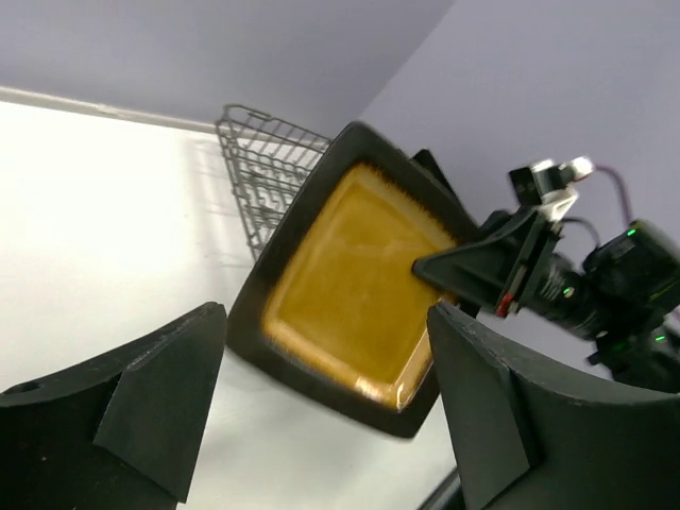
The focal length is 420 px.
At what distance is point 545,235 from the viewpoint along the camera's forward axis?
1.169 feet

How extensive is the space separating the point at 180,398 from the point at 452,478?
616 millimetres

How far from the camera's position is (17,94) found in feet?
1.800

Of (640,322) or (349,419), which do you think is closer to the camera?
(349,419)

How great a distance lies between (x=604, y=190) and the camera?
70.5cm

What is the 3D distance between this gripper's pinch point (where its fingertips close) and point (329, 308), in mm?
173

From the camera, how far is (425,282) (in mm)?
358

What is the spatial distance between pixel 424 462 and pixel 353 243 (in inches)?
16.94

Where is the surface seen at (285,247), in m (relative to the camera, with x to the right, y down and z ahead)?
(-0.040, -0.010, 0.290)

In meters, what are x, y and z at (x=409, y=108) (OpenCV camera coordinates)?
(0.149, -0.340, 0.926)

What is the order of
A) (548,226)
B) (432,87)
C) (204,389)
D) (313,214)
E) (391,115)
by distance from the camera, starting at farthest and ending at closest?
(391,115), (432,87), (548,226), (313,214), (204,389)

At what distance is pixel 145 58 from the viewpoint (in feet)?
2.015

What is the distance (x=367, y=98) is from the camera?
3.179 feet

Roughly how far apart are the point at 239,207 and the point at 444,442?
499 mm

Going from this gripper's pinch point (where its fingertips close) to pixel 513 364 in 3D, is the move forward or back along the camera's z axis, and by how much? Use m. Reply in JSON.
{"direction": "back", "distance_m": 0.064}

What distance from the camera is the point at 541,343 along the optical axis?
798 mm

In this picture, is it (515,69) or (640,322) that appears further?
(515,69)

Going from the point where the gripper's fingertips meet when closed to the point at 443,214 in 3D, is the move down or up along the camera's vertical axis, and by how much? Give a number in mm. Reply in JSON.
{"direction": "up", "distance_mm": 56}

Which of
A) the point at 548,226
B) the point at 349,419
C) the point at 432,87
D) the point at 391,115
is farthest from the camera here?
the point at 391,115

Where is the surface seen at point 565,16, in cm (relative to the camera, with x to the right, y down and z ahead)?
(38.7, -42.5, 71.4)

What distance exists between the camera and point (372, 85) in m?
0.940

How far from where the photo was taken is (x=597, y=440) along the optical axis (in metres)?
0.053

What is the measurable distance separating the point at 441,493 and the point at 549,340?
1.224 ft

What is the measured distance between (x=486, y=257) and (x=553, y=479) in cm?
31.2

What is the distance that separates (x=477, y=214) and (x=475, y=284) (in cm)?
52.6

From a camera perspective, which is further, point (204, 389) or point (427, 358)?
point (427, 358)

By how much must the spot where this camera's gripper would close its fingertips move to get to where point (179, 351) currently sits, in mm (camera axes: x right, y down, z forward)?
(-36, 7, -44)
